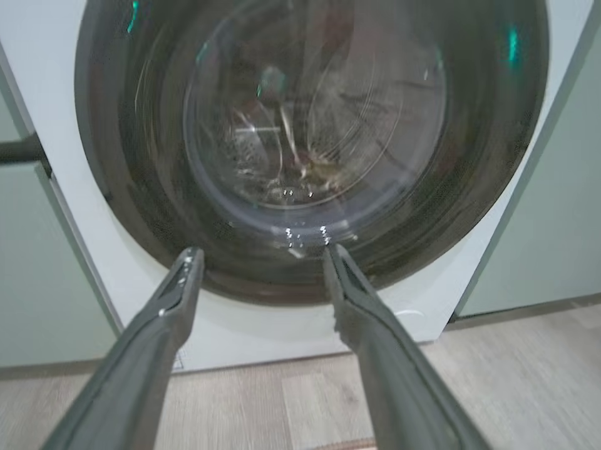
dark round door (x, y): [312, 144]
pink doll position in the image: not in view
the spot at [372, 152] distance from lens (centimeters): 40.0
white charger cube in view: no
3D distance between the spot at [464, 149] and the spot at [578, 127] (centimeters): 21.0
